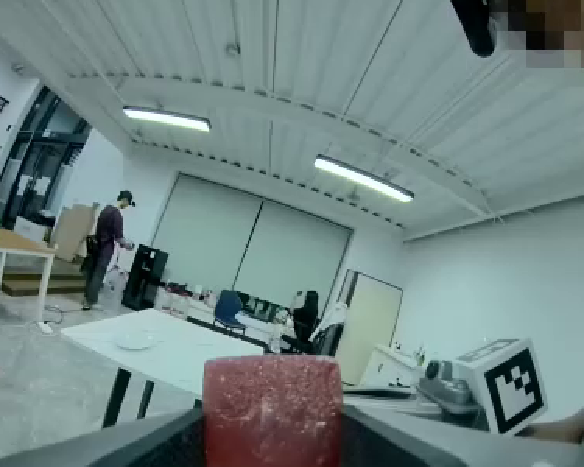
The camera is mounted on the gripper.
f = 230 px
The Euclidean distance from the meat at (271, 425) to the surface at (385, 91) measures 241 cm.
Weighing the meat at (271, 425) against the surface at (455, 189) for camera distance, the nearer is the meat at (271, 425).
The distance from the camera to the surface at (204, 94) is 239 cm.
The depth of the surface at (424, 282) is 340 cm.
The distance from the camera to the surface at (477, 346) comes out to 199 cm.
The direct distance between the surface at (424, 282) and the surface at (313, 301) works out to 176 cm.
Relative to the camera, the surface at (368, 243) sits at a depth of 428 cm.
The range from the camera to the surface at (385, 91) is 192 cm.
